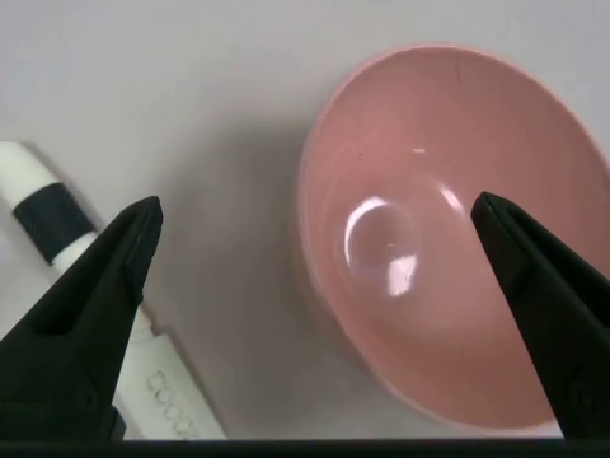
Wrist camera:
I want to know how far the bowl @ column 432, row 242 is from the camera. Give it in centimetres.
23.8 centimeters
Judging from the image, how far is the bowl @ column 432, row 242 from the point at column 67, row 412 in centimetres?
20.5 centimeters
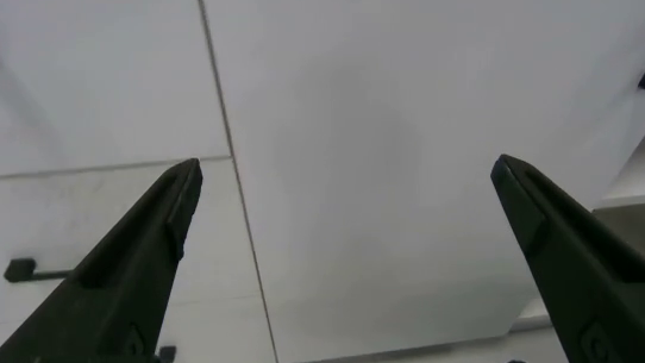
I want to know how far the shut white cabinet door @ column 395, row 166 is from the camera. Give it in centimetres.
36.4 centimeters
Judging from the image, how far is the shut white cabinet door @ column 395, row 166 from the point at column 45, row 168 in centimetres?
30.2 centimeters
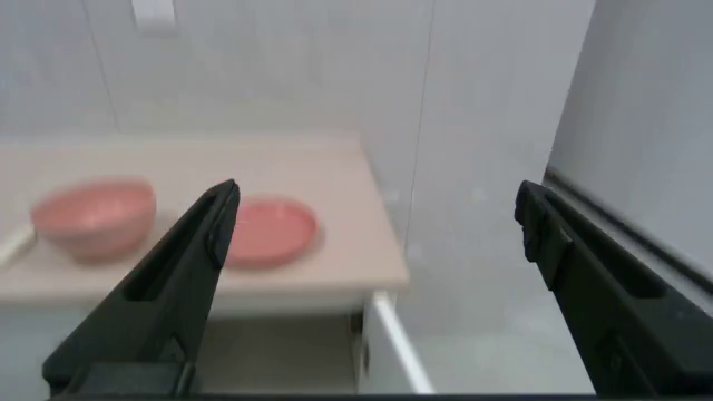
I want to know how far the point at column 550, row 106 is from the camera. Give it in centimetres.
99.4 centimeters
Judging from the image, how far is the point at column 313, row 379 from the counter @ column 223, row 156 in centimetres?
53.5 centimeters
